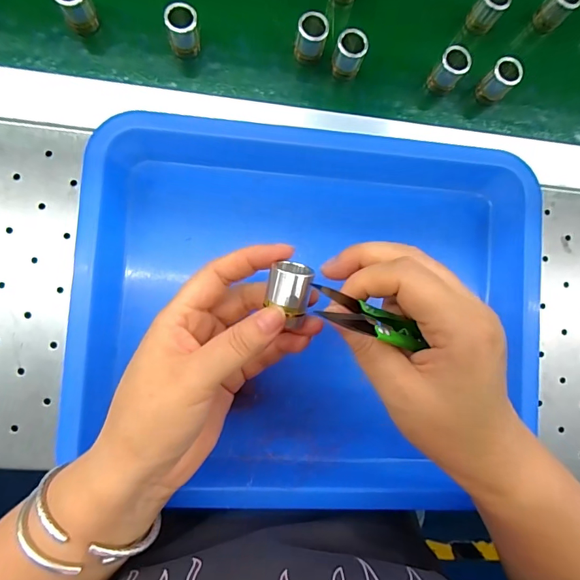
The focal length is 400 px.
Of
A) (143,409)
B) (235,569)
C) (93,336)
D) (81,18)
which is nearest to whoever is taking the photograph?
(143,409)

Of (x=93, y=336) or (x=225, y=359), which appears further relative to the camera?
(x=93, y=336)

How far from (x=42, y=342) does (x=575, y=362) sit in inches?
16.32

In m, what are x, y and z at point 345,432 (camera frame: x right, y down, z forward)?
(0.040, 0.103, 0.291)

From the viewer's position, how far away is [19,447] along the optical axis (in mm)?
282

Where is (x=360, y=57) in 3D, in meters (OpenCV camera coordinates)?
(0.055, -0.179, 0.308)

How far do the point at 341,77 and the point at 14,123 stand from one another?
25.3 centimetres

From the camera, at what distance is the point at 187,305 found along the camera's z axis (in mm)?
209

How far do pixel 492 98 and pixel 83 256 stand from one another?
341mm

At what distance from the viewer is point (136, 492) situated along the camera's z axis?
0.192m

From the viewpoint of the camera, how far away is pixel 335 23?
350 millimetres

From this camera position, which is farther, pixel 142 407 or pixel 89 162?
pixel 89 162

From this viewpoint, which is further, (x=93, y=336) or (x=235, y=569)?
(x=93, y=336)

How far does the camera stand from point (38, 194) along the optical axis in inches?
11.43

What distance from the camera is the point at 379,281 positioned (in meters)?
0.179

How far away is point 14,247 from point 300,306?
8.70 inches

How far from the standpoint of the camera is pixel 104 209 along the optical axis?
10.68 inches

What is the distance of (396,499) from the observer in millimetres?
280

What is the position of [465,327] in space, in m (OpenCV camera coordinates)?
(0.074, 0.016, 0.168)

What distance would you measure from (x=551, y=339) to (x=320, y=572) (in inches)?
10.00

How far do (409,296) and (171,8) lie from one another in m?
0.269

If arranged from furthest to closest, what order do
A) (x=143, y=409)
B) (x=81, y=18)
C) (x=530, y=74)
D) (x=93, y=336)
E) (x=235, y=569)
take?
1. (x=530, y=74)
2. (x=81, y=18)
3. (x=93, y=336)
4. (x=235, y=569)
5. (x=143, y=409)

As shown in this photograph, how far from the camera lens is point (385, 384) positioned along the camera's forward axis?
0.612 ft
